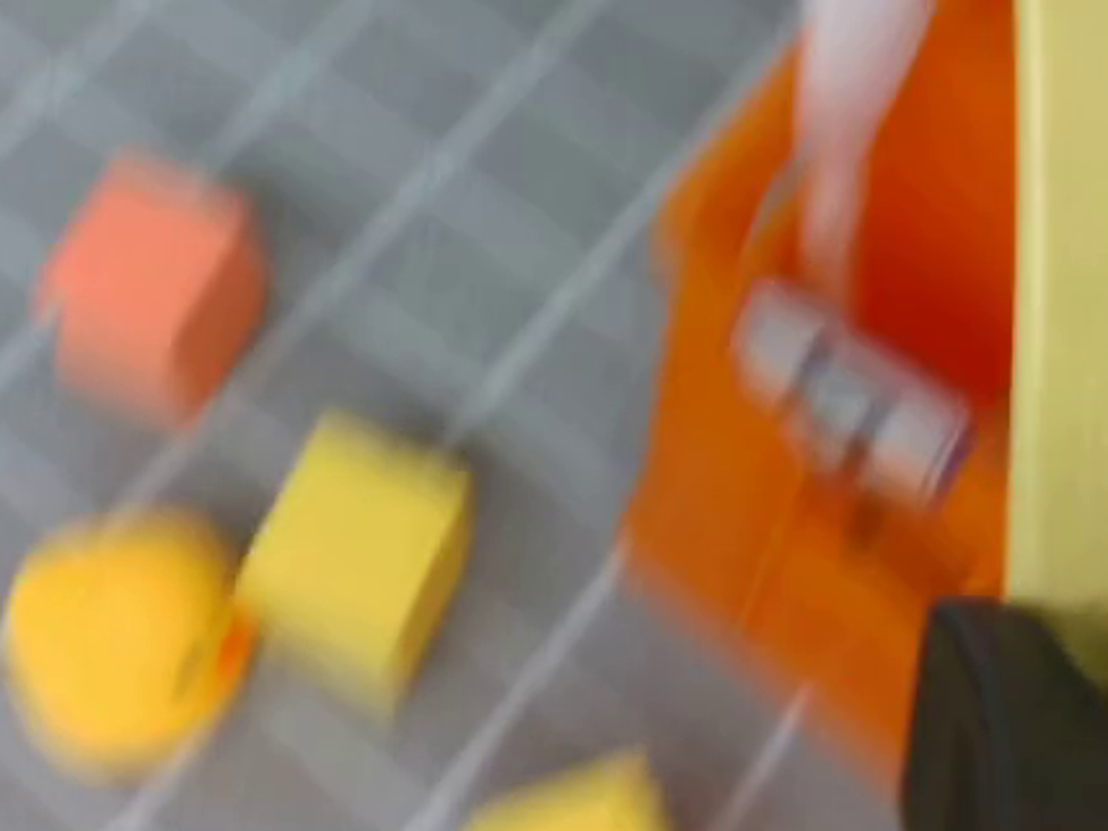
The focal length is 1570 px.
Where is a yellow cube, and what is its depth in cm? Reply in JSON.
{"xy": [353, 568], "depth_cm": 31.4}
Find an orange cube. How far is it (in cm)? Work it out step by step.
Pixel: (156, 278)
Endpoints: (60, 241), (249, 335)
Size in pixels = √((249 - 60)² + (335 - 241)²) = 211 px
True size ≈ 5.1 cm
Depth = focal length · true size / size in pixels = 1570 · 5.1 / 211 = 37.9 cm
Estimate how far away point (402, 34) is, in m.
0.421
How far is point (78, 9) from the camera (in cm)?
42.7
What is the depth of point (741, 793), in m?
0.333
